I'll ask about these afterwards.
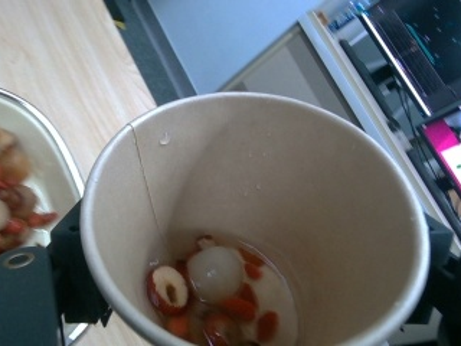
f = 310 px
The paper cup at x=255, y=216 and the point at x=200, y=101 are 5.6 cm apart.
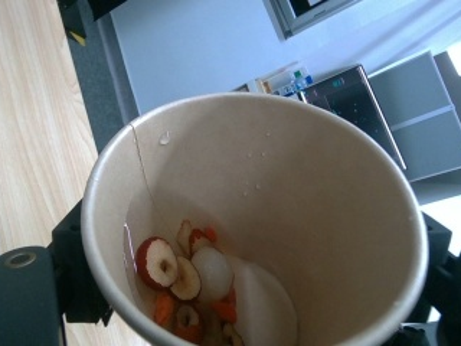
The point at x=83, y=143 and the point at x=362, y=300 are 45.6 cm apart.
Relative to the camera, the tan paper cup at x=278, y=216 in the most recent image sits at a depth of 11.9 cm.
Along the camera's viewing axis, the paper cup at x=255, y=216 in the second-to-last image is 13.0 cm out.
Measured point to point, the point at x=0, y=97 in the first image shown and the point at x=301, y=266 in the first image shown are 16.9 cm apart.
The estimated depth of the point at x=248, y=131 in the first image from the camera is 10.5 cm.
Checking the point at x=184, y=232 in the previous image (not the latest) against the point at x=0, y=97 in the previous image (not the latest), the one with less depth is the point at x=184, y=232 in the previous image (not the latest).
